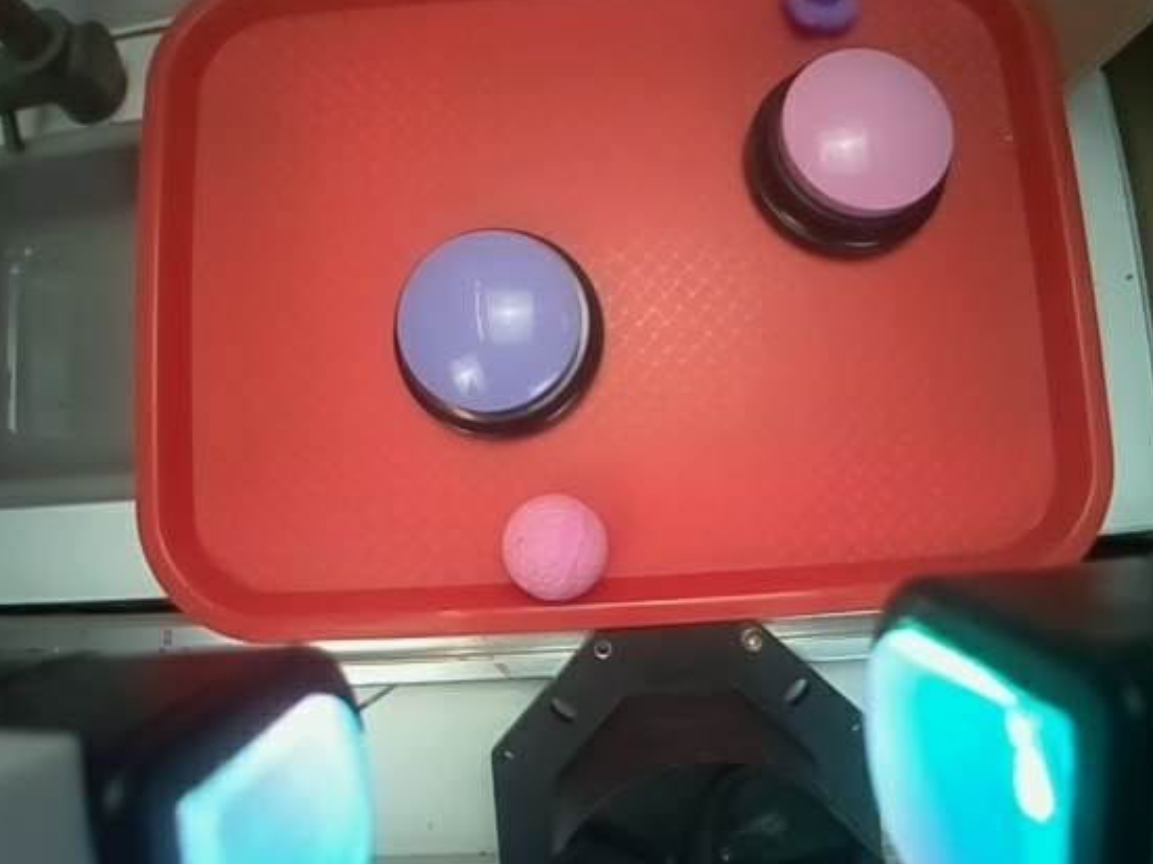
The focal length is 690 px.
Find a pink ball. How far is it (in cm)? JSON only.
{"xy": [555, 547], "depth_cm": 25.2}
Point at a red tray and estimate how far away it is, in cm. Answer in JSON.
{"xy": [662, 450], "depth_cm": 29.1}
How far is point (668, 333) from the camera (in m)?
0.295
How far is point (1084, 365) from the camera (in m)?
0.284
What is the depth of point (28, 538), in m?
0.288
